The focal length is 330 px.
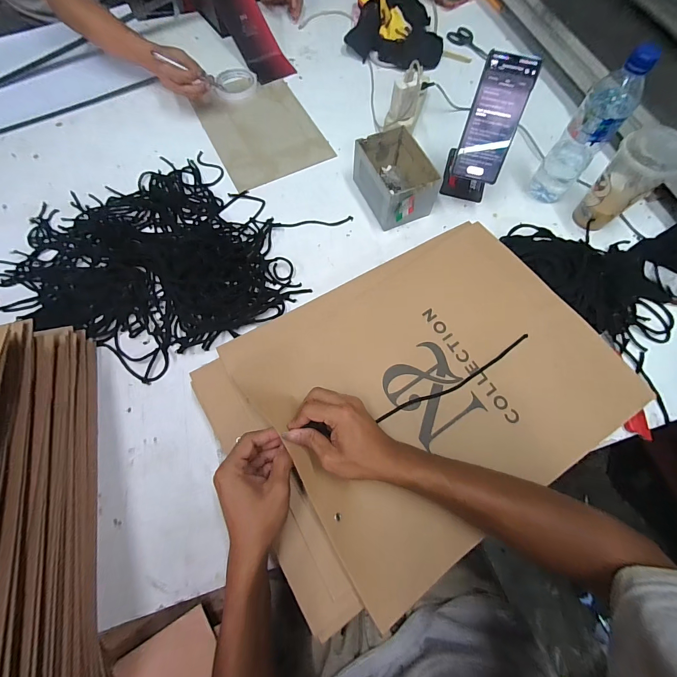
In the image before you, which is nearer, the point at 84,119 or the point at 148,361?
the point at 148,361

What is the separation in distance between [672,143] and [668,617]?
571 mm

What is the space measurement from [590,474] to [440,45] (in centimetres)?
130.0

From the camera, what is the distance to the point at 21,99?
729mm

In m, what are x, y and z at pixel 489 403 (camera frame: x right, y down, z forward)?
(0.197, 0.085, 0.430)

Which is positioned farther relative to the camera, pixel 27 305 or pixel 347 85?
pixel 347 85

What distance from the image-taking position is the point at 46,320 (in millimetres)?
514

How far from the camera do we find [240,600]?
0.312m

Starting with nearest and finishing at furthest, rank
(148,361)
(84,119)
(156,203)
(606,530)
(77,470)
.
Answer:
1. (606,530)
2. (77,470)
3. (148,361)
4. (156,203)
5. (84,119)

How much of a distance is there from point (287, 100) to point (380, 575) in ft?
2.835

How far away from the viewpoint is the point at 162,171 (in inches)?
24.73

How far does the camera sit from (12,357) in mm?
383

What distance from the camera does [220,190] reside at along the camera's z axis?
617 millimetres

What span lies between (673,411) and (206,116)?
38.27 inches

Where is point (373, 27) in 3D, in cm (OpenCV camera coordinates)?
(8.0, -71.2, 75.3)

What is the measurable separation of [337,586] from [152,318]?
0.449 meters

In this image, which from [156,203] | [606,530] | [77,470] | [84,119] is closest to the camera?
[606,530]

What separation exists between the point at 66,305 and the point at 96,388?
0.151 m

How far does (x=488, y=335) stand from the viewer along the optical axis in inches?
17.73

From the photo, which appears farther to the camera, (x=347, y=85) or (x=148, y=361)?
(x=347, y=85)

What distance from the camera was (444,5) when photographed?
0.827 m

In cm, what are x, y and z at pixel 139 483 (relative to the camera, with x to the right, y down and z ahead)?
(-26.7, 19.5, 44.2)

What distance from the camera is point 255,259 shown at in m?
0.556
